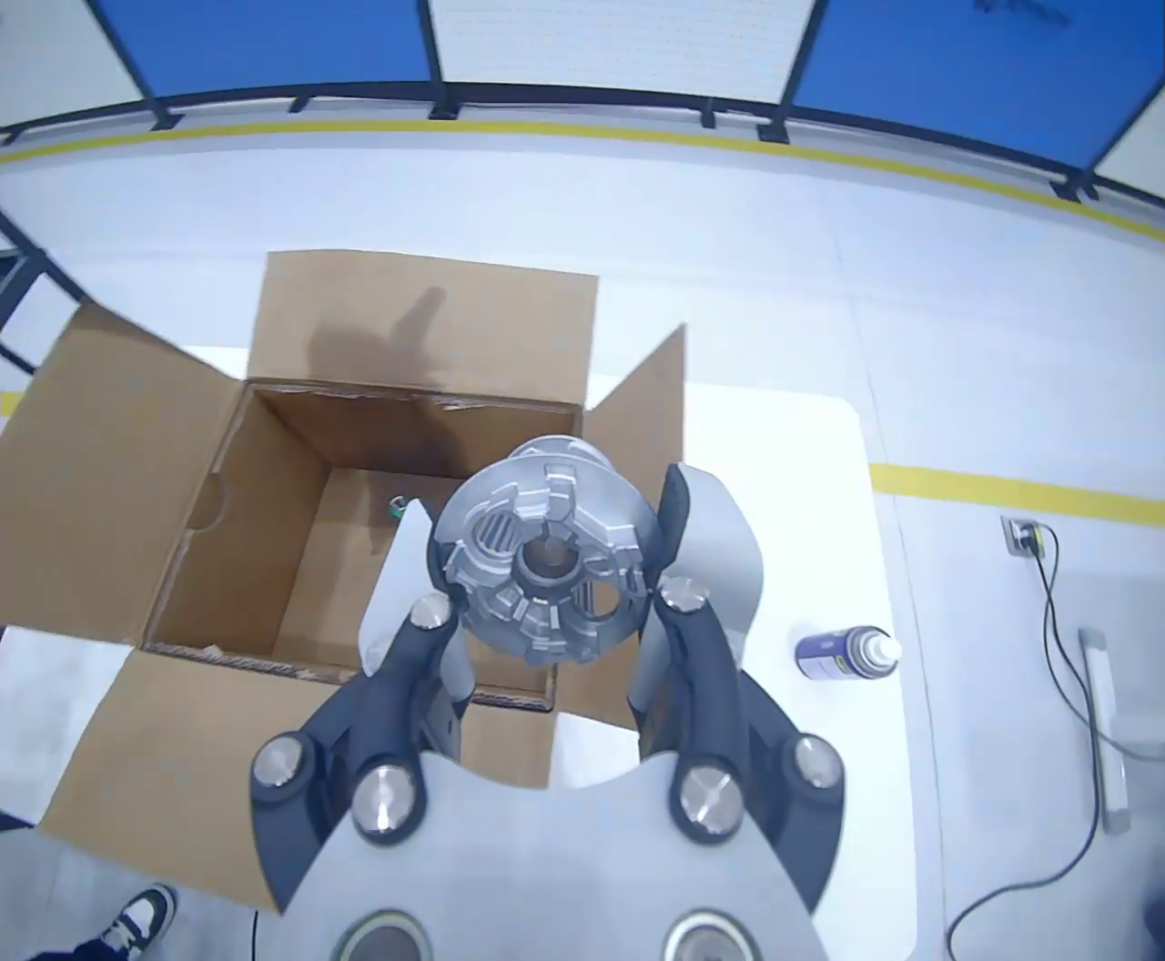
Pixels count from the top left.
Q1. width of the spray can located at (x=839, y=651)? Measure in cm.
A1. 4.4 centimeters

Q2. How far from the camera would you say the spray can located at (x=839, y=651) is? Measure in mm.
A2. 385 millimeters

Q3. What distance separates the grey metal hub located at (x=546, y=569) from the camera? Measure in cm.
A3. 11.1 centimeters

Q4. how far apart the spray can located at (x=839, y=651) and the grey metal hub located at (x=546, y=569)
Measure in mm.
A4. 388 millimeters

